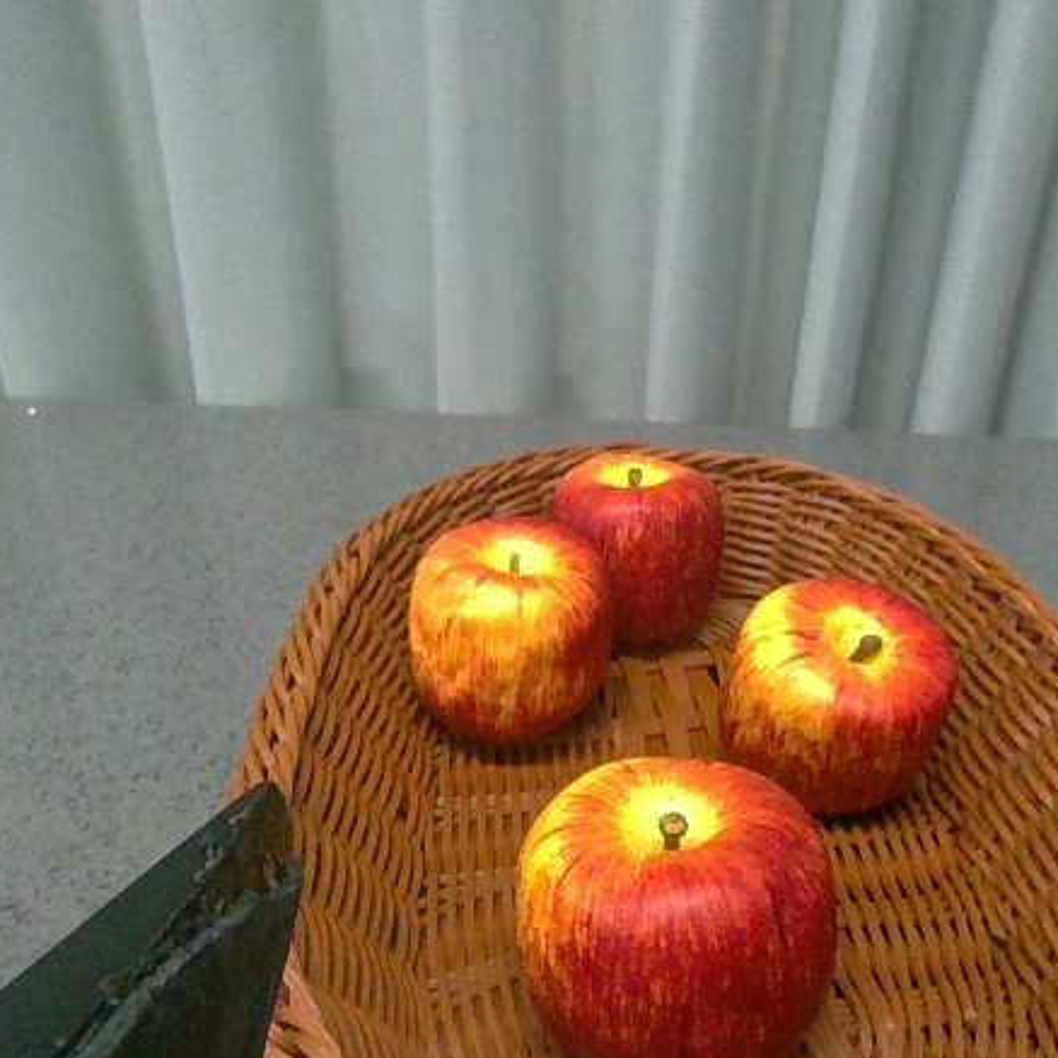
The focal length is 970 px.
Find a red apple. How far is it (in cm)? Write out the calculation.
Location: (508, 597)
Opposite edges: (510, 518), (510, 737)
Size in pixels = 737 - 518 = 219 px
True size ~ 7.3 cm
Distance from the camera = focal length * true size / size in pixels = 970 * 7.3 / 219 = 32.3 cm
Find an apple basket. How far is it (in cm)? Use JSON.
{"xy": [974, 1032], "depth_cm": 23.6}
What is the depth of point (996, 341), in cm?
63.4
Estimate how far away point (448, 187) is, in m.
0.580
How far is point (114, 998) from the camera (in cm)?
6.8
